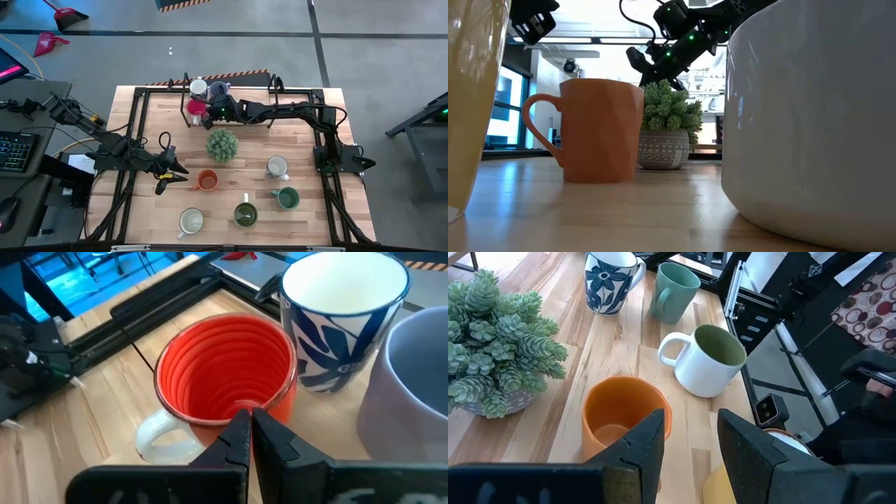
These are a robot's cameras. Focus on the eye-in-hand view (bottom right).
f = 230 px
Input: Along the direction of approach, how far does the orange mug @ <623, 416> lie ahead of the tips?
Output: That'd be 16 centimetres.
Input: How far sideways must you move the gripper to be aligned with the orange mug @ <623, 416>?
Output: Something like 8 centimetres left.
